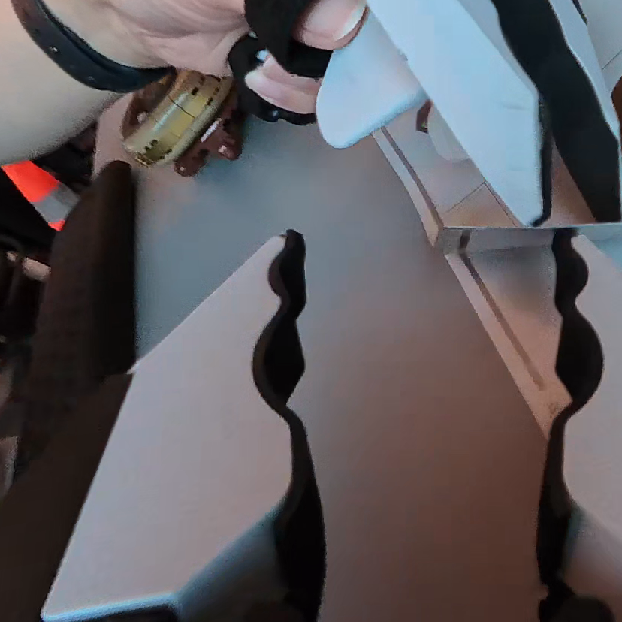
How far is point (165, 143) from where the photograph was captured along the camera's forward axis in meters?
0.387

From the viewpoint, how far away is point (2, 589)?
7.3 centimetres

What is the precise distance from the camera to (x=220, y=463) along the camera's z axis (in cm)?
8.2

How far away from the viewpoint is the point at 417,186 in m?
0.238

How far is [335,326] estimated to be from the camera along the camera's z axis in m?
0.246

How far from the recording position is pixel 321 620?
0.191 metres
